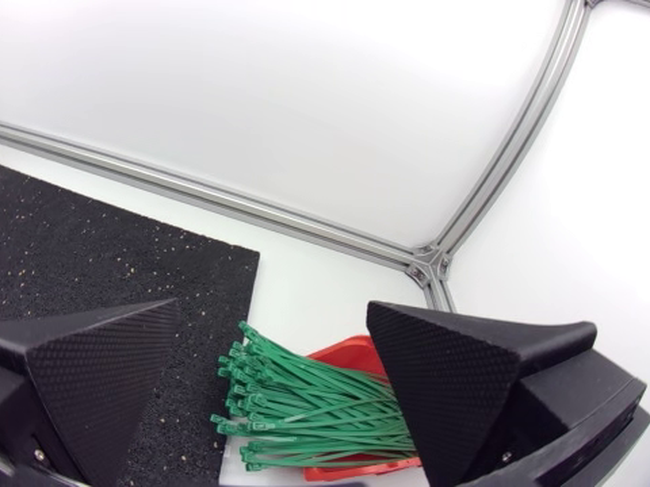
the spot at (58, 89) further than 90 centimetres from cam Answer: no
the spot at (429, 265) further than 37 centimetres from cam Answer: yes
the spot at (278, 415) further than 10 centimetres from cam Answer: yes
